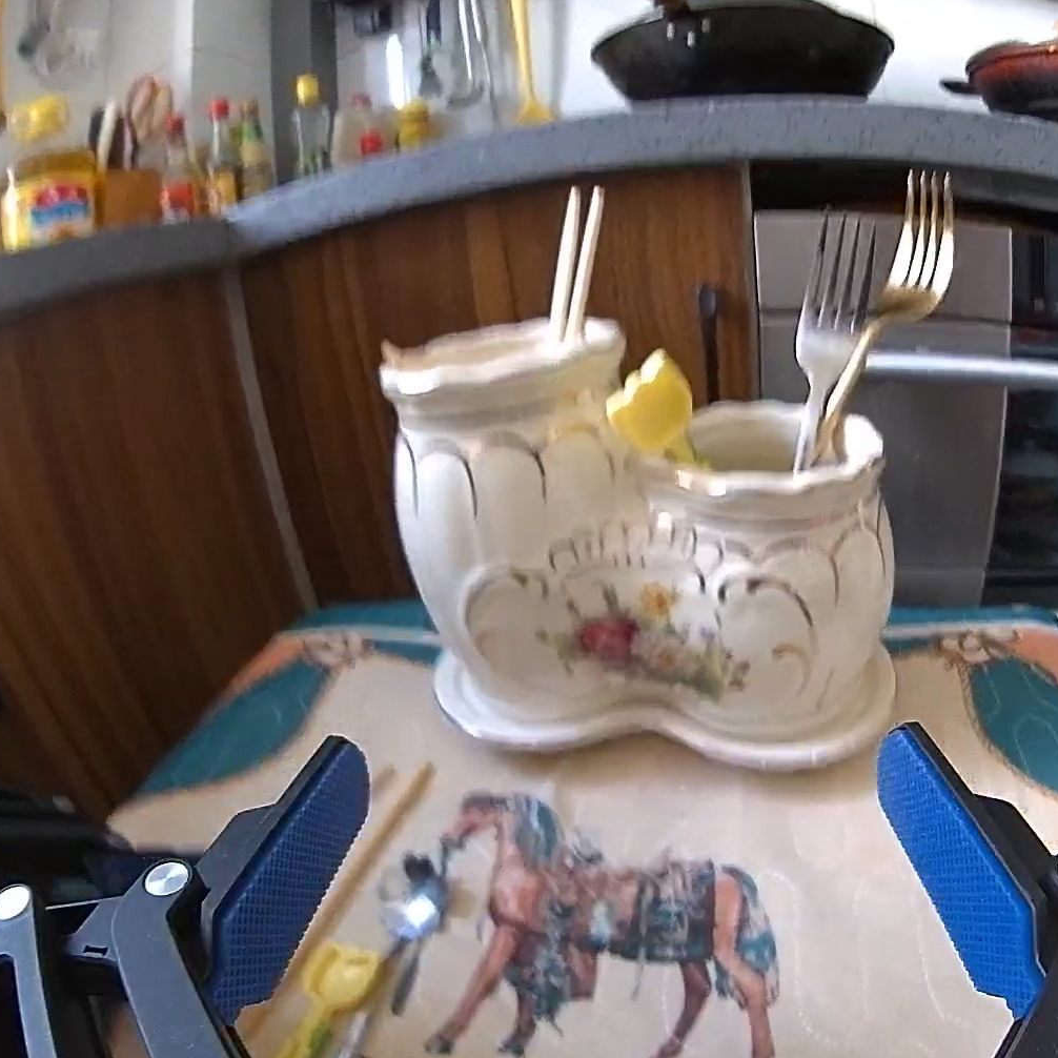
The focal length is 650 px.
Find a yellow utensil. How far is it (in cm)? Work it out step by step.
Pixel: (652, 407)
Opposite edges: (606, 418), (692, 405)
Span in pixels = sqrt((692 - 606)^2 + (418 - 405)^2) = 87 px
True span: about 2.4 cm
Depth = focal length * true span / span in pixels = 650 * 2.4 / 87 = 17.9 cm
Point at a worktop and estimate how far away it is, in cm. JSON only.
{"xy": [521, 149], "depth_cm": 39.1}
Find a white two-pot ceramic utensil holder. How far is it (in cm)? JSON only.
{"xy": [626, 560], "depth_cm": 19.8}
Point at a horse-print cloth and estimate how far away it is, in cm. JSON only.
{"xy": [836, 970], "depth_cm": 15.0}
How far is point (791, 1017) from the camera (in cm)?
13.9
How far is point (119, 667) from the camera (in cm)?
39.1
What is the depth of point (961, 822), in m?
0.08
